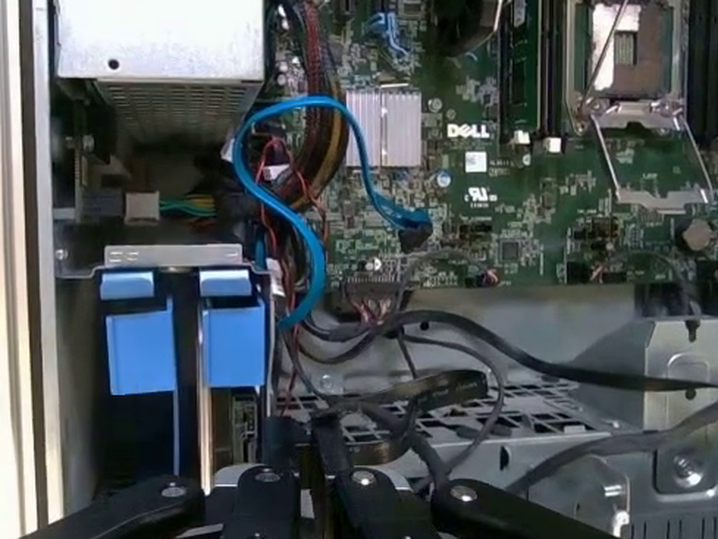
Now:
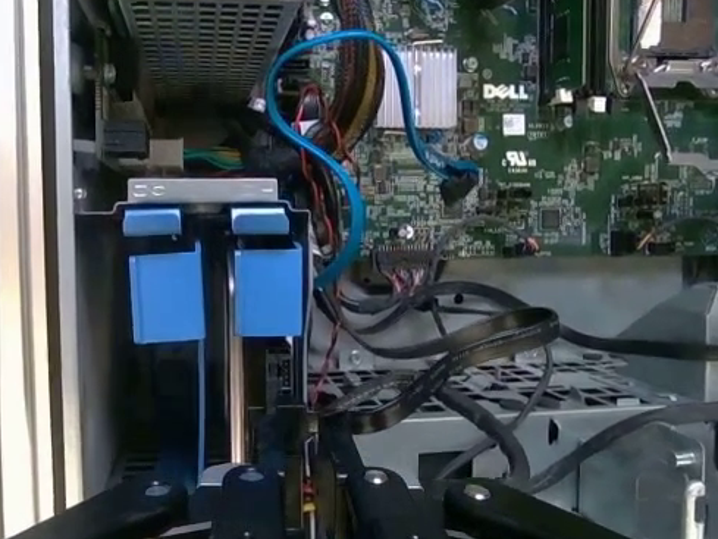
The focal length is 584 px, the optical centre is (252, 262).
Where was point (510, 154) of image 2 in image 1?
[472, 190]
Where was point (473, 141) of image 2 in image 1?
[437, 179]
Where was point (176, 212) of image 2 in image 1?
[149, 276]
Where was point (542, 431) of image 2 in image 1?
[494, 457]
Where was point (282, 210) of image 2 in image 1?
[246, 273]
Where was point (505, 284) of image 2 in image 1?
[469, 311]
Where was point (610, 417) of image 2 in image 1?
[556, 445]
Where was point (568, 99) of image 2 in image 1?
[526, 140]
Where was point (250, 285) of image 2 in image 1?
[216, 341]
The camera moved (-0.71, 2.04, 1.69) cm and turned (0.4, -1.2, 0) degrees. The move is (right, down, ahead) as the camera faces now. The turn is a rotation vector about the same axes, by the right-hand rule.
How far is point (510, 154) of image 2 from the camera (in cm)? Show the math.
In image 1: (472, 190)
Lens distortion: small
Without the rotation = (472, 190) rotated by (-0.4, 1.2, 0) degrees = (486, 194)
Disparity in y = 194 - 154 = 40 px
Pixels from centre = 194 - 262 = -68 px
Depth = (focal length × move down - pixels from centre × move ahead) / disparity = (584 × 2.04 - (-68) × 1.69) / 40 = (1191.36 - (-114.92)) / 40 = 1306.28 / 40 = 32.7 cm
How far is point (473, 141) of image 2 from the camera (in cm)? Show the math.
In image 1: (437, 179)
Lens distortion: small
Without the rotation = (437, 179) rotated by (-0.4, 1.2, 0) degrees = (450, 183)
Disparity in y = 183 - 141 = 42 px
Pixels from centre = 183 - 262 = -79 px
Depth = (focal length × move down - pixels from centre × move ahead) / disparity = (584 × 2.04 - (-79) × 1.69) / 42 = (1191.36 - (-133.51)) / 42 = 1324.87 / 42 = 31.5 cm
